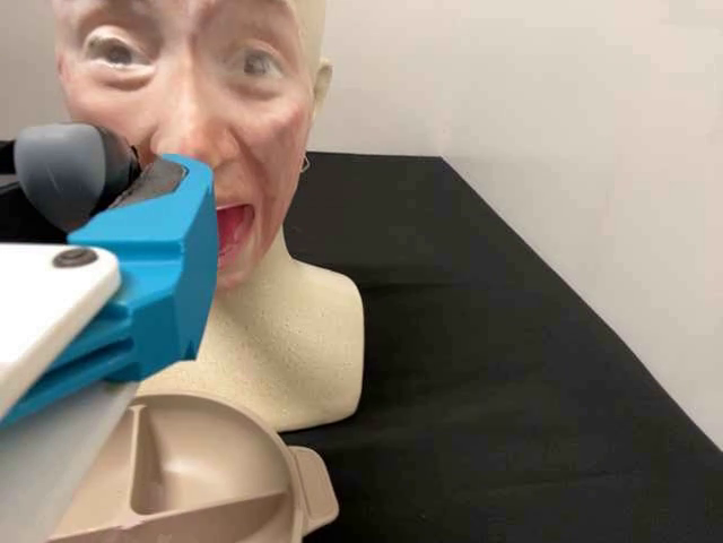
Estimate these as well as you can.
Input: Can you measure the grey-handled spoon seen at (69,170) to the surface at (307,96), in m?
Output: 0.156 m
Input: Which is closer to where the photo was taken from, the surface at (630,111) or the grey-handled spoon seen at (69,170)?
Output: The grey-handled spoon seen at (69,170)
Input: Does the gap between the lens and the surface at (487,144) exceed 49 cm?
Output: Yep
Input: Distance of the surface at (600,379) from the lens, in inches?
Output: 16.4 in
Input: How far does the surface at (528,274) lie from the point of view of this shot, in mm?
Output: 564 mm
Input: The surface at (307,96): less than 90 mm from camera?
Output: Nope
